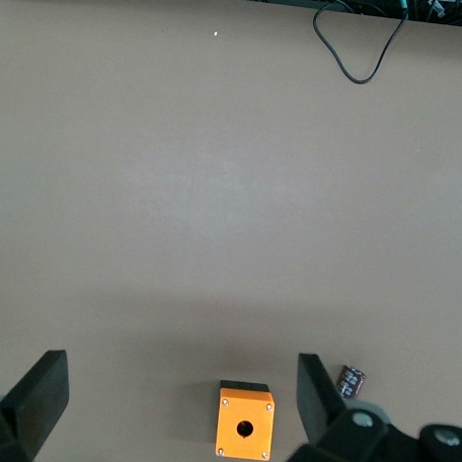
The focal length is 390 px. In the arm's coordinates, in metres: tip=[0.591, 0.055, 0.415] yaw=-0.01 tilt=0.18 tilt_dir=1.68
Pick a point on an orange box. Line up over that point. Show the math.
Orange box: at (246, 405)
Going straight down, the gripper lands at: (209, 278)
Gap right in the image ≈ 0.049 m
Gap up in the image ≈ -0.167 m
Image right, in the arm's axes = (cos(yaw), sin(yaw)) = (cos(-0.01), sin(-0.01)) = (1.000, -0.010)
Image up, in the arm's axes = (-sin(yaw), cos(yaw)) = (0.010, 1.000)
Move = gap right · image right + gap up · image up = 0.049 · (1.000, -0.010) + (-0.167) · (0.010, 1.000) = (0.047, -0.167) m
New position = tip + move = (0.591, 0.055) + (0.047, -0.167) = (0.638, -0.112) m
Length of the move = √(0.047² + (-0.167)²) = 0.173 m
Already lined up (within 0.02 m)? 0.173 ≥ 0.02, so no
